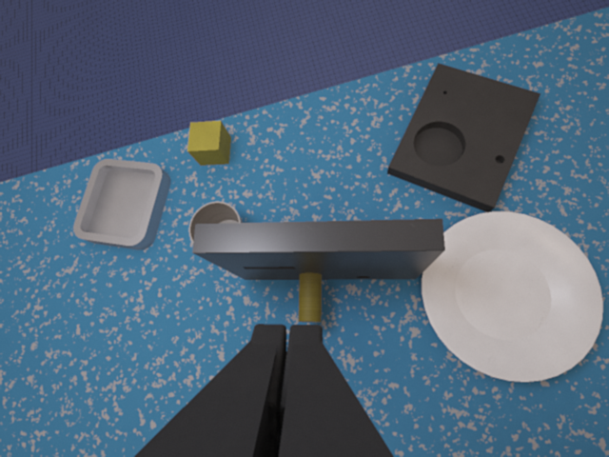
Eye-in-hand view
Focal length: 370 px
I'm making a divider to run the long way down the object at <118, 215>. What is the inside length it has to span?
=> 8 cm.
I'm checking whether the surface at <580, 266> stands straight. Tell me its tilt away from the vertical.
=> 64°.
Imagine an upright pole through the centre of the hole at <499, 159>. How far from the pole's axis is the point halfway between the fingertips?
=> 23 cm.
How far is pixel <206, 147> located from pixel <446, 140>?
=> 24 cm.
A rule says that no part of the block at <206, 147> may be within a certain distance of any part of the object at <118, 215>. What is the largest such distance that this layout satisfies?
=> 4 cm.
